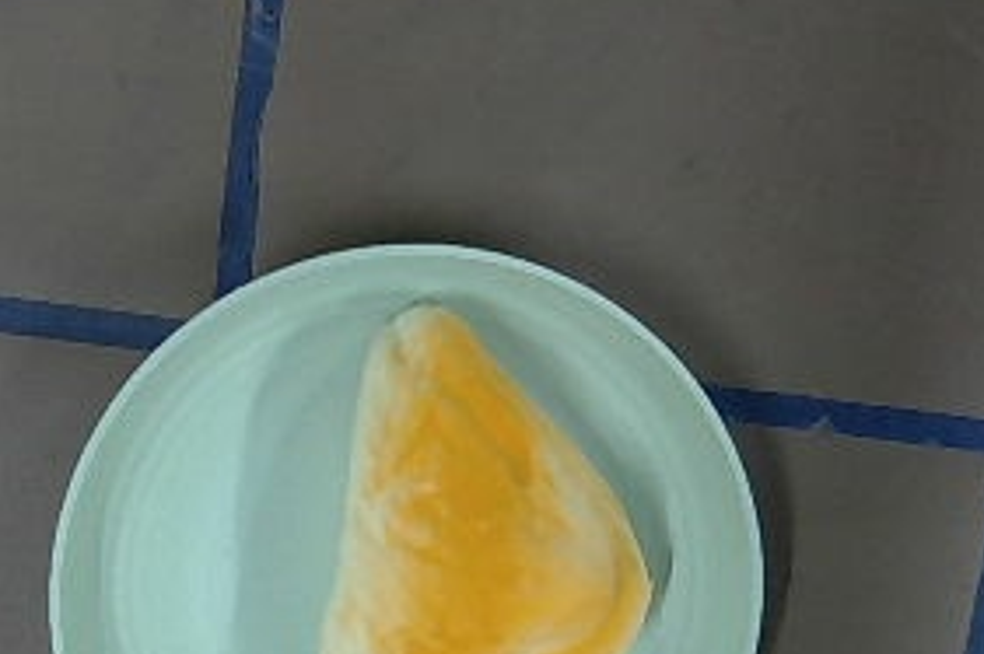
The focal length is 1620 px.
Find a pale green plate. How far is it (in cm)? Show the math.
Location: (194, 568)
Edge pixels: (50, 591), (761, 591)
Apparent size = 761 - 50 = 711 px
Physical size: about 20.1 cm
Depth = focal length * physical size / apparent size = 1620 * 20.1 / 711 = 45.8 cm
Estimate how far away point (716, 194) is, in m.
0.463
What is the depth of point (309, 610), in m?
0.469
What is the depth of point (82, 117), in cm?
44.6
